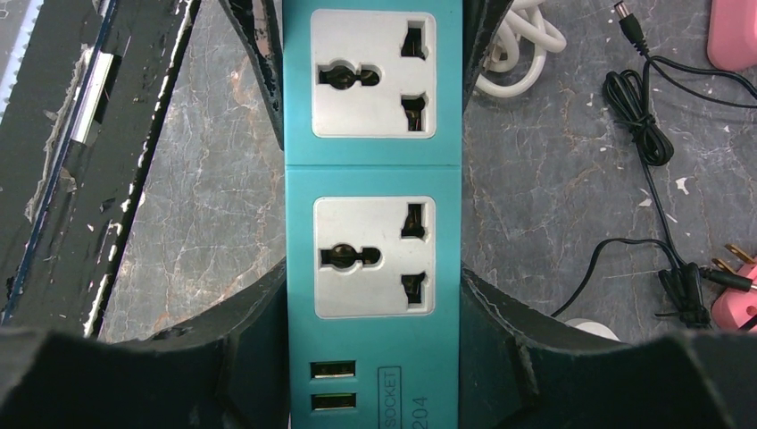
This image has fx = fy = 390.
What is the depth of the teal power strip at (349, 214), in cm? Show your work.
True size ≈ 4.8 cm
Endpoints: (286, 214), (460, 214)
Size in the image = 460 − 286 = 174 px
Depth = focal length × true size / size in the image = 390 × 4.8 / 174 = 10.8 cm
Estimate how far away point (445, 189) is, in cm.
10.7
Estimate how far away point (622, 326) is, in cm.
23.2
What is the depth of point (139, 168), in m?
0.27
